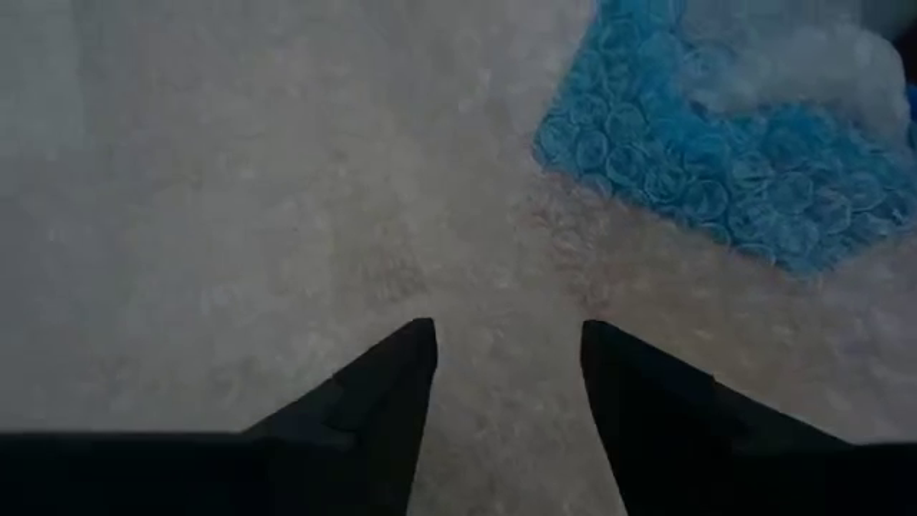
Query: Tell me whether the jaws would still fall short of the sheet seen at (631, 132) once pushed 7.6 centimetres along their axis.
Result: No.
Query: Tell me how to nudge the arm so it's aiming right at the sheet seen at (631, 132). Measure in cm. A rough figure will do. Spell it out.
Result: Four centimetres to the right, four centimetres up.
